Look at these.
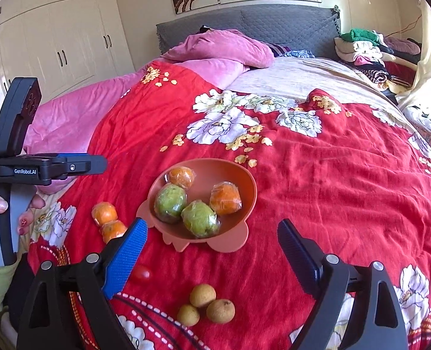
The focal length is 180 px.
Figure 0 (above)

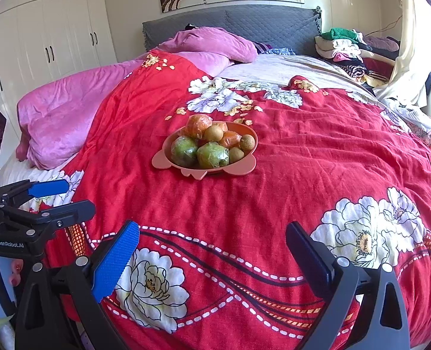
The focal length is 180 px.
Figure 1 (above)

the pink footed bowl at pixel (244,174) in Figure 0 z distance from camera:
24.9 centimetres.
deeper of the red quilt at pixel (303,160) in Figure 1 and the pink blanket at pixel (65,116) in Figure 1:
The pink blanket.
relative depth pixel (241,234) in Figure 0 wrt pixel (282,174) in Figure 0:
-6.5 centimetres.
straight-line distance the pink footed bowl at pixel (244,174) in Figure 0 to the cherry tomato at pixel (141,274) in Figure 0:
18.3 centimetres.
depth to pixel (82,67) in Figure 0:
157.5 centimetres.
